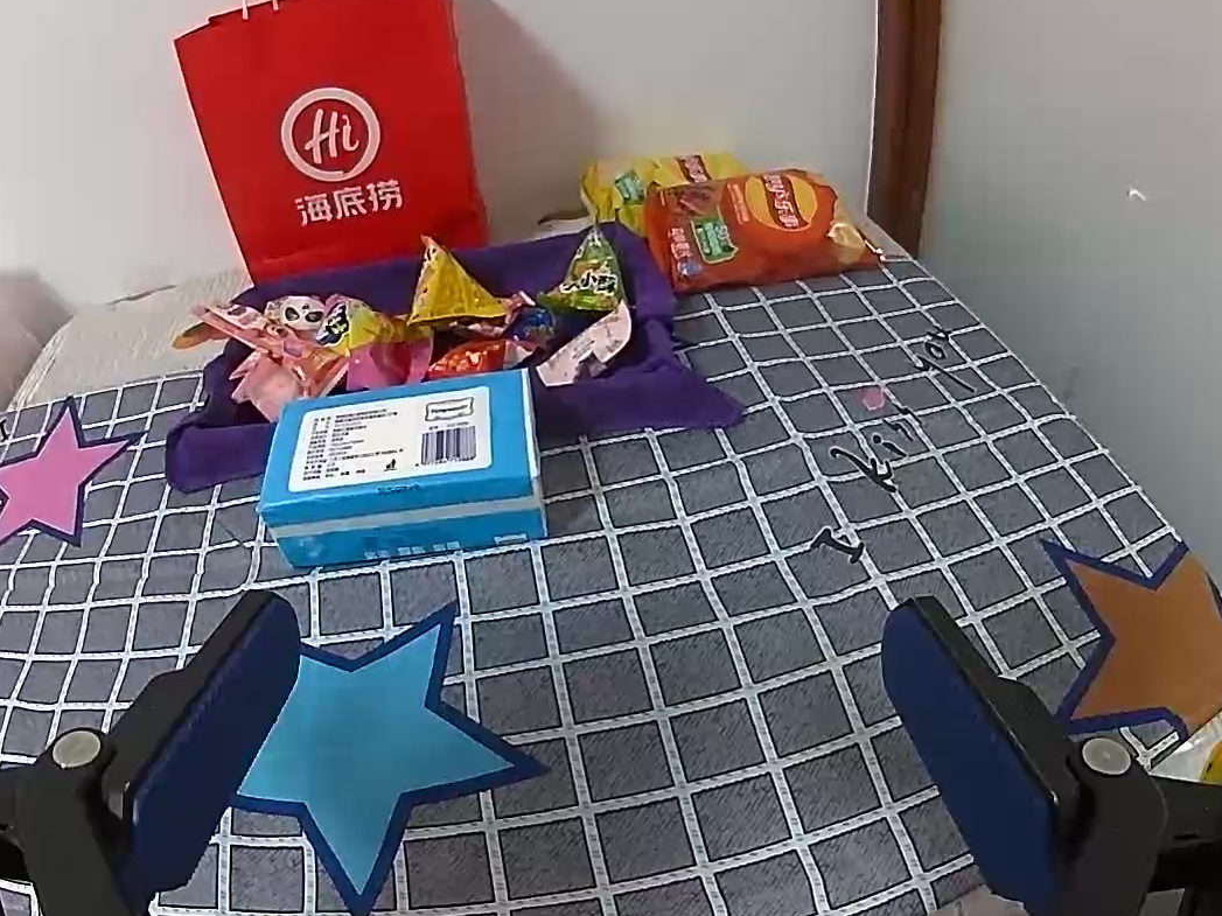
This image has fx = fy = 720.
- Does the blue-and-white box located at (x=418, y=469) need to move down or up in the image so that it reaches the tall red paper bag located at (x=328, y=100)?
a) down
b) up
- b)
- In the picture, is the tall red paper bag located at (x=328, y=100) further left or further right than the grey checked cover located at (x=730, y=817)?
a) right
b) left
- b)
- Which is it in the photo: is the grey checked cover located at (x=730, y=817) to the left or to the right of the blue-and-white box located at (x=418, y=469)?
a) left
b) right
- b)
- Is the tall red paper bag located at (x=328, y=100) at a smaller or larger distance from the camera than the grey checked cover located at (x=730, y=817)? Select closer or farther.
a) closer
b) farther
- b)
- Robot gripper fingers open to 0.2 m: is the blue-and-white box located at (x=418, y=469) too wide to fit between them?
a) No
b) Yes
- a)
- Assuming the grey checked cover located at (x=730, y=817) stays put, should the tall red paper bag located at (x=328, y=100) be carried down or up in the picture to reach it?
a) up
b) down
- b)
